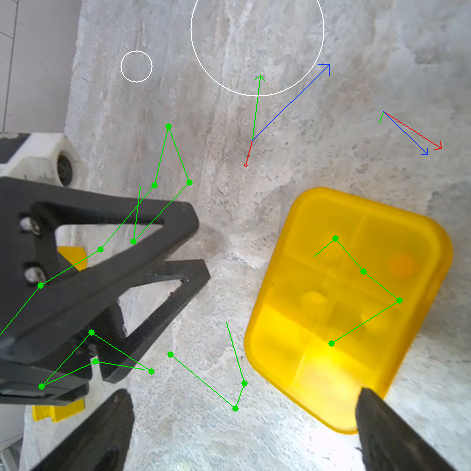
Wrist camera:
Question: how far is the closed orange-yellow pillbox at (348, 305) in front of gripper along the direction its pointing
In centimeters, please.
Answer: 3.3

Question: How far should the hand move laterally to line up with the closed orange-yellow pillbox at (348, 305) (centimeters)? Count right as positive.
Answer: 4.8

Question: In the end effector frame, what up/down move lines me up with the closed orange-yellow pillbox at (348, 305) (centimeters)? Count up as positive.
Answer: 1.4

